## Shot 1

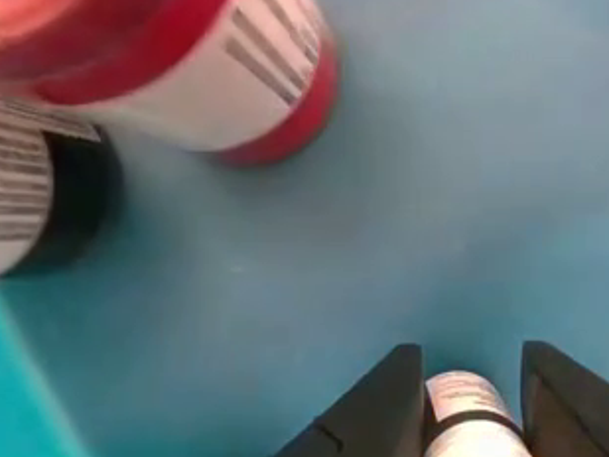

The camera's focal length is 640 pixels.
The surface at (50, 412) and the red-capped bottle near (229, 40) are 94 millimetres apart.
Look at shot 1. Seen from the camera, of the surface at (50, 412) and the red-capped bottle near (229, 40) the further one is the surface at (50, 412).
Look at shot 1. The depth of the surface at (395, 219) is 117 millimetres.
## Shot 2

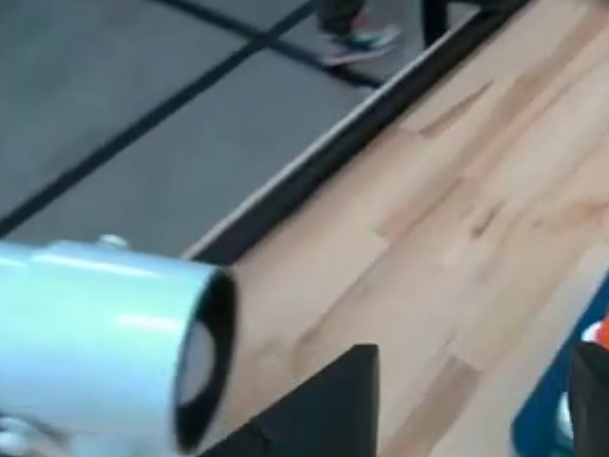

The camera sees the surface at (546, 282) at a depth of 457 millimetres.
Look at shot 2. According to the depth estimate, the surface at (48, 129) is 2265 millimetres from the camera.
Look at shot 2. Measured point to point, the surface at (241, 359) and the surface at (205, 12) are 2354 millimetres apart.
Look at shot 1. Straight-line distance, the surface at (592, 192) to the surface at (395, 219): 36 millimetres.
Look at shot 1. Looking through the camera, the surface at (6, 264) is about 105 millimetres away.
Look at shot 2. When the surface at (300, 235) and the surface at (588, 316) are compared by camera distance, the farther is the surface at (300, 235).
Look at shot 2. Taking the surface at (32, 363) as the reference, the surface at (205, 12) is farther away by 2286 millimetres.
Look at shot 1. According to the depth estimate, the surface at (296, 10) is 81 millimetres from the camera.
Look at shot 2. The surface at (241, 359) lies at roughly 479 millimetres from the camera.
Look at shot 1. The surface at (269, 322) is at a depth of 122 millimetres.
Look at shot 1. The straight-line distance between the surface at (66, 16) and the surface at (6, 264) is 64 millimetres.
